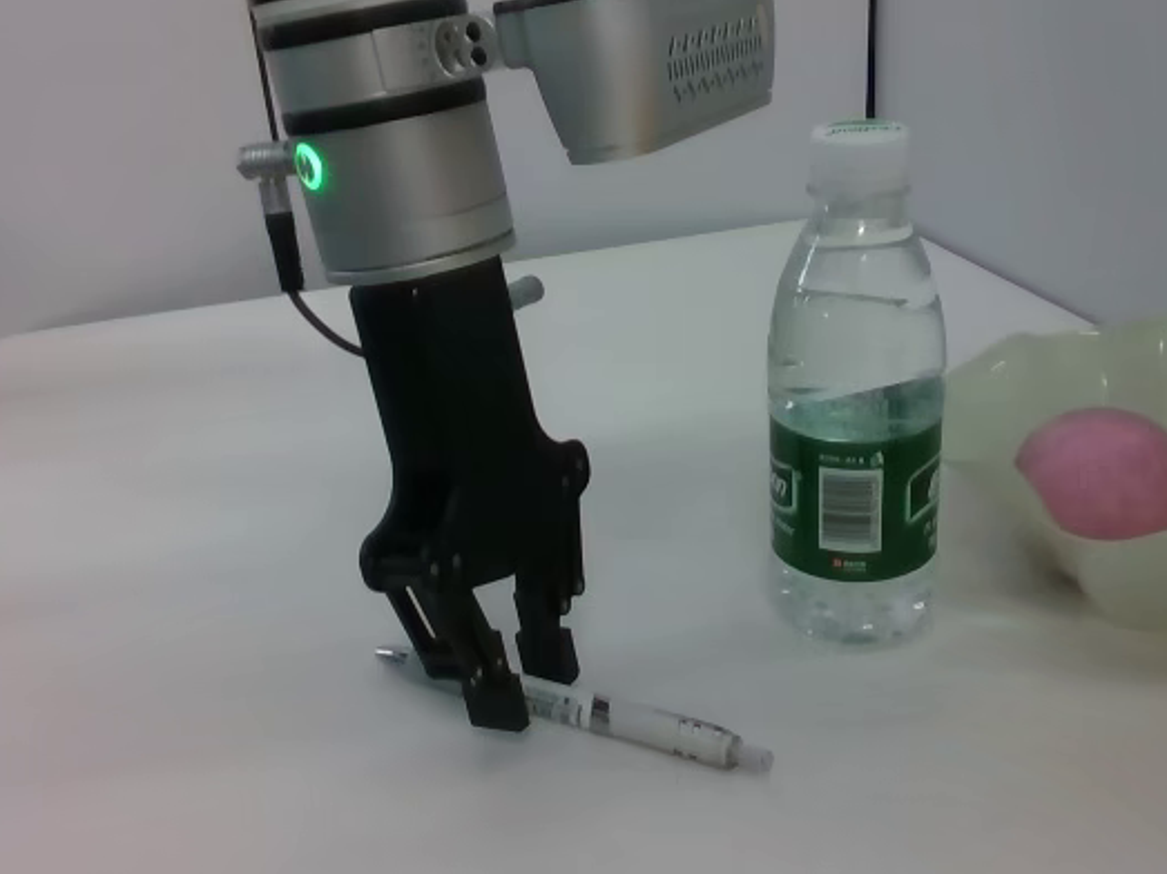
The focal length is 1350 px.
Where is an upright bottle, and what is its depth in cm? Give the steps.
Location: (855, 391)
Opposite edges: (855, 121), (855, 643)
Apparent size = 643 - 121 = 522 px
Real size ~ 18.2 cm
Depth = focal length * real size / apparent size = 1350 * 18.2 / 522 = 47.1 cm
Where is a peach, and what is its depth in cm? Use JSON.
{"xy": [1105, 476], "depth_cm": 48.6}
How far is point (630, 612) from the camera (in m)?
0.514
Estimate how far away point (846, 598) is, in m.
0.472
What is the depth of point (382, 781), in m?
0.429
